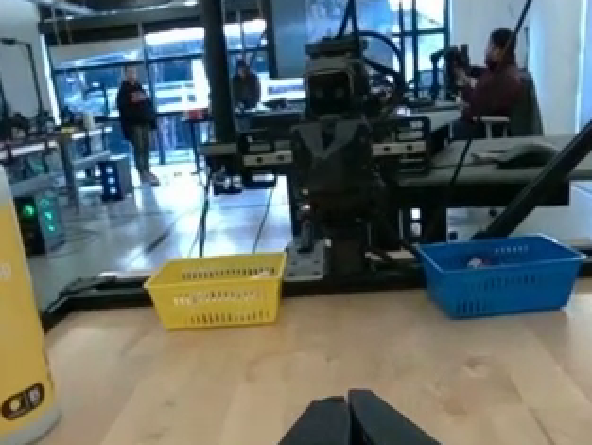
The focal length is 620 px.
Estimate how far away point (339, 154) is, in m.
0.551
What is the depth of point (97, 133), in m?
4.681
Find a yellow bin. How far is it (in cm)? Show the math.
Location: (214, 290)
Edge pixels: (152, 297), (281, 287)
Size in the image = √((281 - 152)² + (297 - 287)²) = 129 px
True size ≈ 14.2 cm
Distance = focal length · true size / size in the image = 620 · 14.2 / 129 = 68.2 cm
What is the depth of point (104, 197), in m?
4.972
